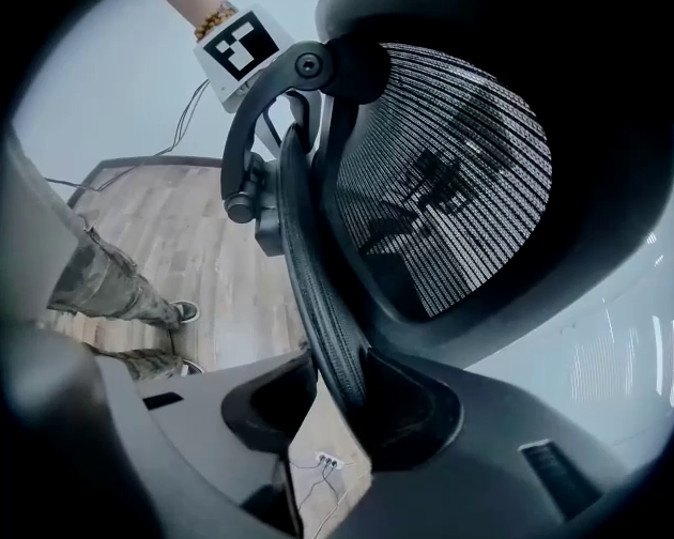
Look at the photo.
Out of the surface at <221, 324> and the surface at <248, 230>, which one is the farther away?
The surface at <248, 230> sits farther back.

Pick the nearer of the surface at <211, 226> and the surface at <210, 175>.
I'd say the surface at <211, 226>.

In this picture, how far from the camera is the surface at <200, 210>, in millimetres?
957 mm or so.

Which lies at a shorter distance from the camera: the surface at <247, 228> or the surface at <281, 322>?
That would be the surface at <281, 322>.

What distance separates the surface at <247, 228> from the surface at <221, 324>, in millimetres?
That's roughly 688 mm.

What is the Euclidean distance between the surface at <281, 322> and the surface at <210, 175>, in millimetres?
That's roughly 1442 mm.

